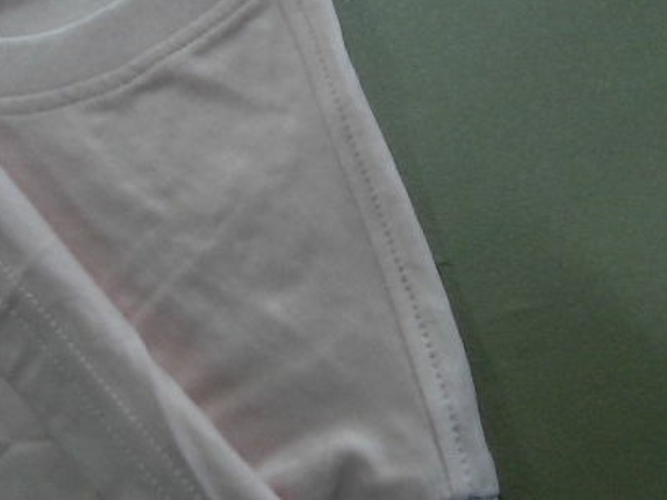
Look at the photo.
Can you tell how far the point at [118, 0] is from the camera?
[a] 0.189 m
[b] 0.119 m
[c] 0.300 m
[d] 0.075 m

a

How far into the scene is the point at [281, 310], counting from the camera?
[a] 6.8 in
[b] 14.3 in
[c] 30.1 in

a

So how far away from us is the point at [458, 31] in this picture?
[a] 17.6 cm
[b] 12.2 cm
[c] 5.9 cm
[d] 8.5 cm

a

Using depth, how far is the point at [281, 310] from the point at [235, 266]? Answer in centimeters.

1.5 cm.

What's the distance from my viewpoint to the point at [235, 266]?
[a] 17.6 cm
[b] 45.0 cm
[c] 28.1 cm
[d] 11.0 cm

a

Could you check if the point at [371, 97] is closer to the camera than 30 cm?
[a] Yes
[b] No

a

